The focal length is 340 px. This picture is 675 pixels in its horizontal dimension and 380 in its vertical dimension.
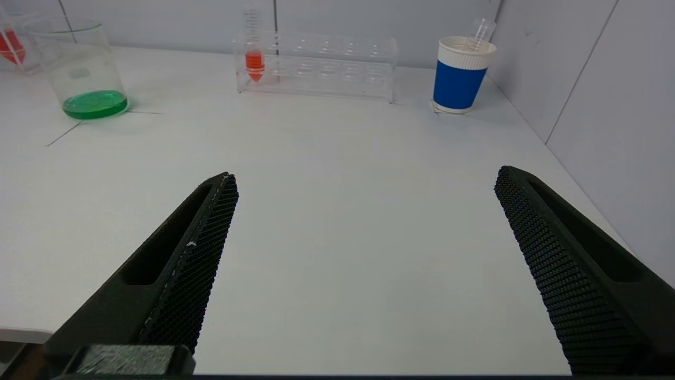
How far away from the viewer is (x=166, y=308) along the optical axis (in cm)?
7.4

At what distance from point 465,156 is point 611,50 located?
172 mm

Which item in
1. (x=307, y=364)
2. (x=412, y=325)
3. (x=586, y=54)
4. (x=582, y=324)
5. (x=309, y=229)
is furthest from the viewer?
(x=586, y=54)

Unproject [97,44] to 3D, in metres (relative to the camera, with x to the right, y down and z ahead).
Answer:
(-0.282, -0.175, 0.395)

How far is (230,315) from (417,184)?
221 millimetres

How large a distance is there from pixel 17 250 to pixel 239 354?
0.666 feet

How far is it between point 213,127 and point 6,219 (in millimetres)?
215

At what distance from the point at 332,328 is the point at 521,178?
16.2 centimetres

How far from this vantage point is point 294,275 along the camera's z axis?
26.1cm

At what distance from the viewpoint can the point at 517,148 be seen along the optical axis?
436 millimetres

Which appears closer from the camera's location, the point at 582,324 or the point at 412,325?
the point at 582,324

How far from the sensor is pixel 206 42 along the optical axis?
65.8 cm

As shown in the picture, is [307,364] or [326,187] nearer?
[307,364]

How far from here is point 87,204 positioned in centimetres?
30.9

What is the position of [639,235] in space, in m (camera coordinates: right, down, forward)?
(0.263, 0.036, 0.299)

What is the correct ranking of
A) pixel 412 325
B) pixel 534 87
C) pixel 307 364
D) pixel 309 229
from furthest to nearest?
pixel 534 87, pixel 309 229, pixel 412 325, pixel 307 364

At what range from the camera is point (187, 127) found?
42.7 cm

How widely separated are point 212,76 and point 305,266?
427 mm

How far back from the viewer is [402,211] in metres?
0.33

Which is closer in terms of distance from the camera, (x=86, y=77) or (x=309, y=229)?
(x=309, y=229)

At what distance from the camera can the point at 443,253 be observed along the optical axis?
0.29 m

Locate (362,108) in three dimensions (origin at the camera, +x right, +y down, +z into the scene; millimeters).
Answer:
(33, -123, 496)

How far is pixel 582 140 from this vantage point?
377mm
